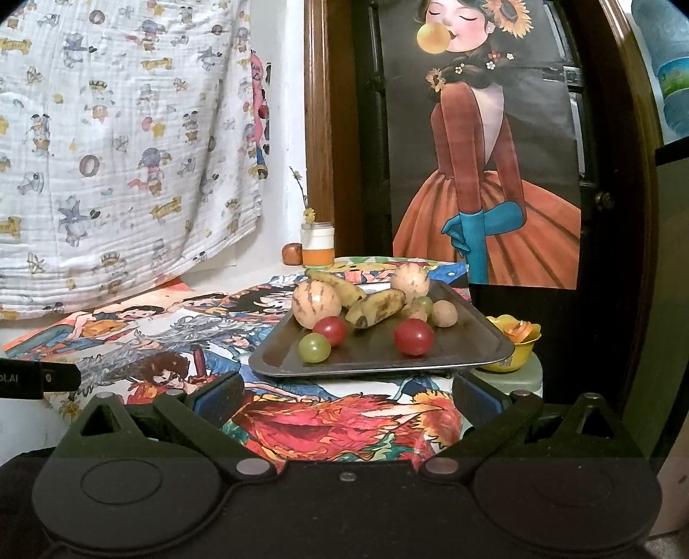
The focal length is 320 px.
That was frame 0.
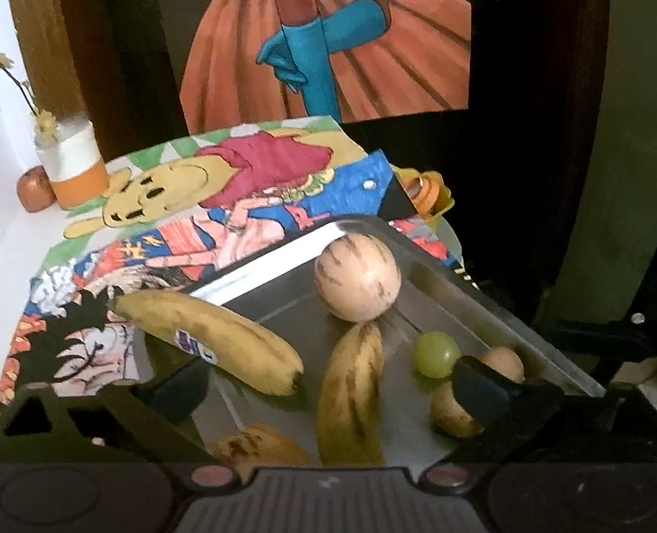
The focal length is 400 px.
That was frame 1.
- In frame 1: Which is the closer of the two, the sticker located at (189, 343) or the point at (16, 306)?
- The sticker located at (189, 343).
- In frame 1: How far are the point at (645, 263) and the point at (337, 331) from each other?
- About 0.662 m.
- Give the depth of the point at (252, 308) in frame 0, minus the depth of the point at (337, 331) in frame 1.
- 0.186 m.
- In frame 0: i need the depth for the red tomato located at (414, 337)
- About 0.249 m.
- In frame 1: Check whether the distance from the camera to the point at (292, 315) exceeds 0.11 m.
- Yes.
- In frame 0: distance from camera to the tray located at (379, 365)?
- About 0.223 m.
